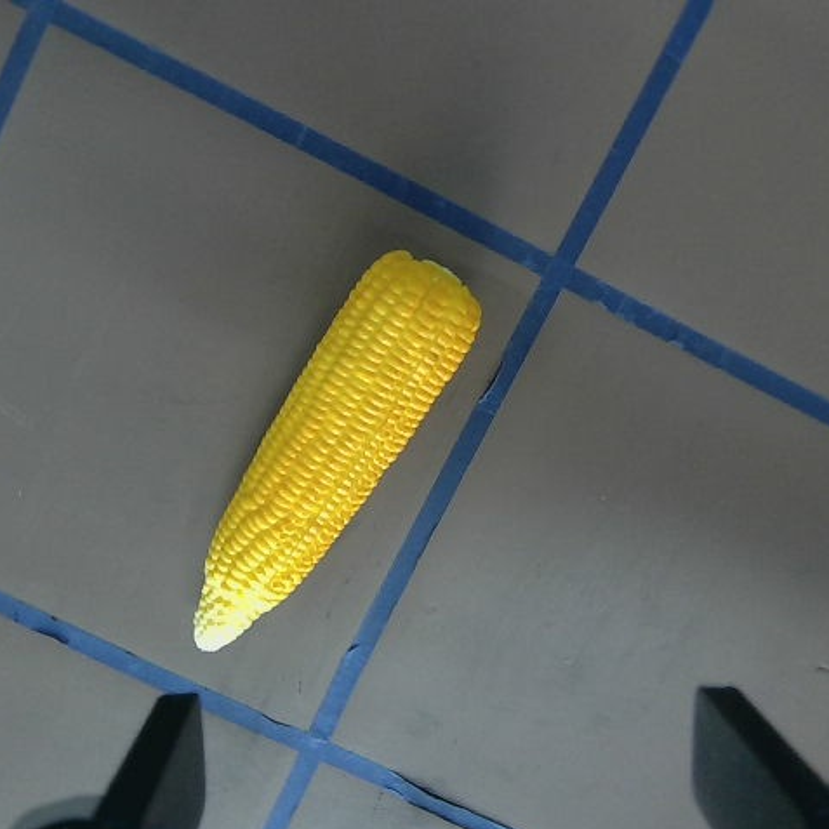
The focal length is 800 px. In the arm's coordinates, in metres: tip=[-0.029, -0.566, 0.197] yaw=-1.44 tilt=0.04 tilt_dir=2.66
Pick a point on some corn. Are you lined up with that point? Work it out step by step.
Corn: at (402, 331)
Going straight down, the gripper lands at: (417, 489)
Gap right in the image ≈ -0.007 m
Gap up in the image ≈ 0.070 m
Image right, in the arm's axes = (cos(yaw), sin(yaw)) = (cos(-1.44), sin(-1.44)) = (0.130, -0.991)
Image up, in the arm's axes = (-sin(yaw), cos(yaw)) = (0.991, 0.130)
Move = gap right × image right + gap up × image up = -0.007 × (0.130, -0.991) + 0.070 × (0.991, 0.130) = (0.068, 0.016) m
Target = tip + move = (-0.029, -0.566) + (0.068, 0.016) = (0.039, -0.550) m
Length of the move = √(0.068² + 0.016²) = 0.070 m
Lined up (within 0.02 m)? 0.070 ≥ 0.02, so no
